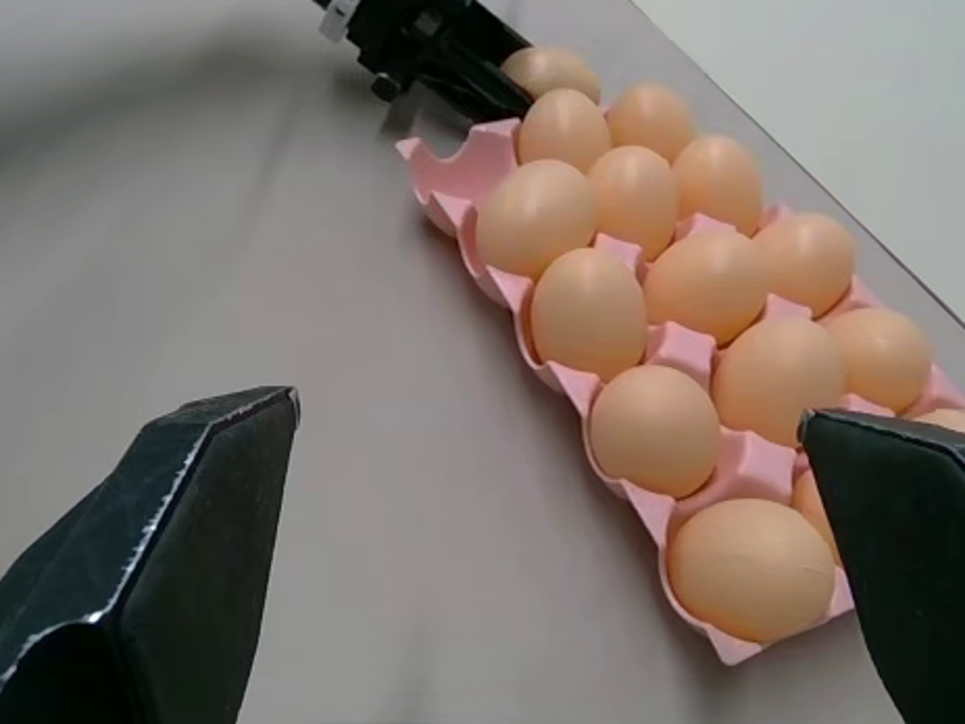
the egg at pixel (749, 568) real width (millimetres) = 43
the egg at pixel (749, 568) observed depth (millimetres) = 216
